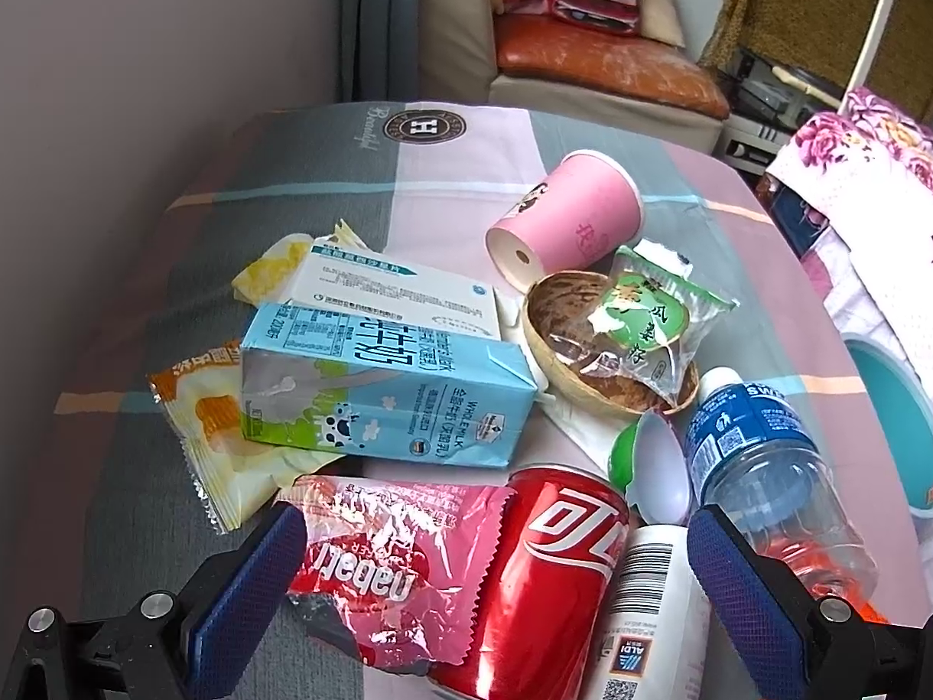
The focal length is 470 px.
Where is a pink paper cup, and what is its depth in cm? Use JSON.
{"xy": [575, 219], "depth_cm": 24.3}
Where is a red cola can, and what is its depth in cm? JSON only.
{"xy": [544, 602], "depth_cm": 13.5}
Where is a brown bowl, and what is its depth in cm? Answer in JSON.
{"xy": [555, 310], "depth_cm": 24.3}
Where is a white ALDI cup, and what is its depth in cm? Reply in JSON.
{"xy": [644, 656], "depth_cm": 13.7}
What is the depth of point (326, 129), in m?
0.346
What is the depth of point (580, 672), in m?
0.131
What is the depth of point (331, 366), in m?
0.158
